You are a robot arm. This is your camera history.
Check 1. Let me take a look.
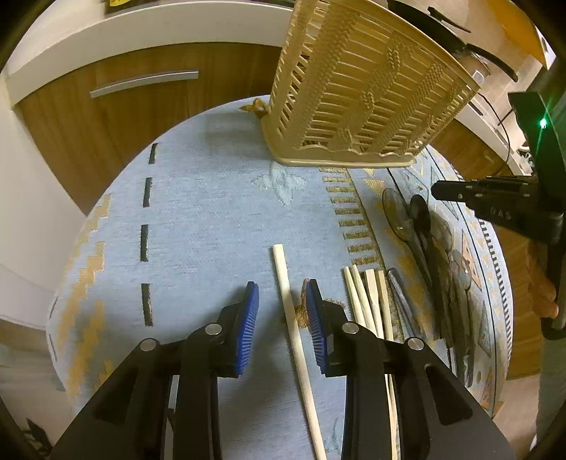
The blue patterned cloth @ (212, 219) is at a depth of 14.2 centimeters.
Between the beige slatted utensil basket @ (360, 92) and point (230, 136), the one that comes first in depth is the beige slatted utensil basket @ (360, 92).
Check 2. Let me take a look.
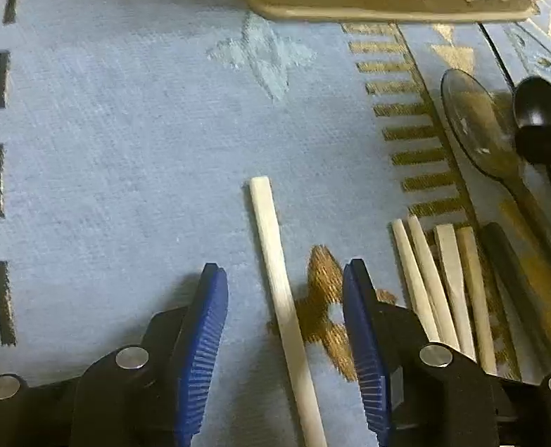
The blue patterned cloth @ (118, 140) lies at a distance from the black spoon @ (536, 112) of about 18.1 centimeters.
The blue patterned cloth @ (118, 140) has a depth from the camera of 13.7 centimeters.
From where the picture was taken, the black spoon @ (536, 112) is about 17.3 centimeters away.
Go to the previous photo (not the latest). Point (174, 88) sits 19.4 centimeters from the camera.
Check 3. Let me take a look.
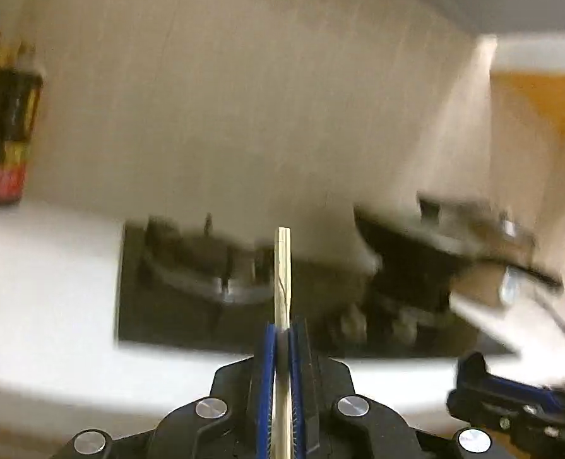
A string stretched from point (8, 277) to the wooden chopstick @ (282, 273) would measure 39.3 centimeters.
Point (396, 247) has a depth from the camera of 68.5 centimeters.
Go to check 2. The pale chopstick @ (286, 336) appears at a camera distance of 13.2 centimeters.
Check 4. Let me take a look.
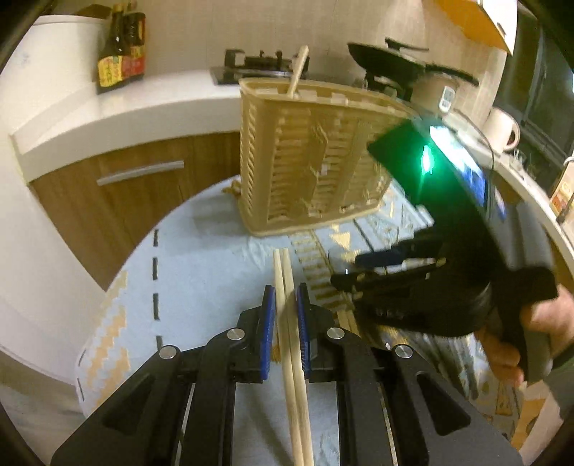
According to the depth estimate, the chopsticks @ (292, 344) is 11.4 centimeters from the camera.
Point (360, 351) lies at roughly 6.5 centimeters from the camera.
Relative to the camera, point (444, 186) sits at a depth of 7.1 centimeters.
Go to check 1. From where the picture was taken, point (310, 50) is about 9.2 centimeters away.
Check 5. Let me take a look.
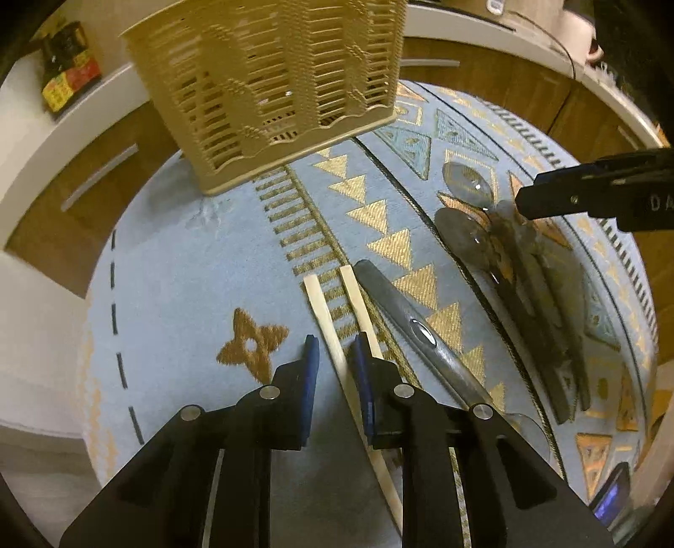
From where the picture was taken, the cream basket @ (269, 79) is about 11.8 centimeters away.
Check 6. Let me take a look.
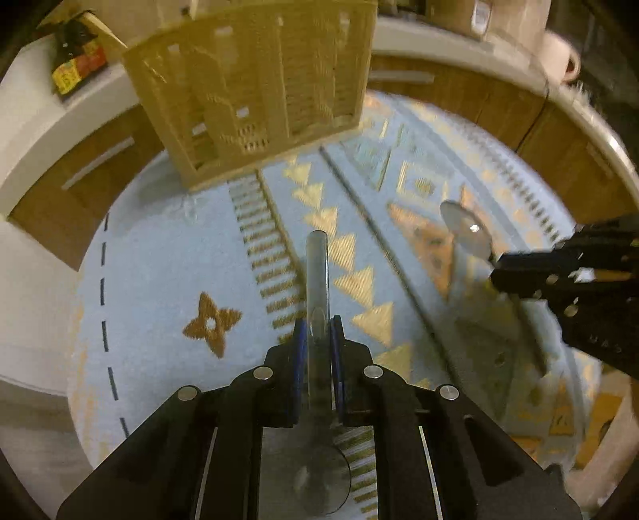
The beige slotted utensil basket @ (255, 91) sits 13.1 centimeters from the camera.
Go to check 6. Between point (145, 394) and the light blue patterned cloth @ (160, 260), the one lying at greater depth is the light blue patterned cloth @ (160, 260).
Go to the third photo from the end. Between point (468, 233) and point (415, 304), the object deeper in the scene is point (415, 304).
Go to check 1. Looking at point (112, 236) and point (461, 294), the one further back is point (461, 294).
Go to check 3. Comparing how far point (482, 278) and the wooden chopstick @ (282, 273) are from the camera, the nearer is the wooden chopstick @ (282, 273).
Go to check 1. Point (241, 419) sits 9.3 centimeters from the camera.
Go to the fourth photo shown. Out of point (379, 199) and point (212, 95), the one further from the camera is point (379, 199).
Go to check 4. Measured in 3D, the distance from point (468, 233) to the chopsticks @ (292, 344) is 10.5 centimeters.
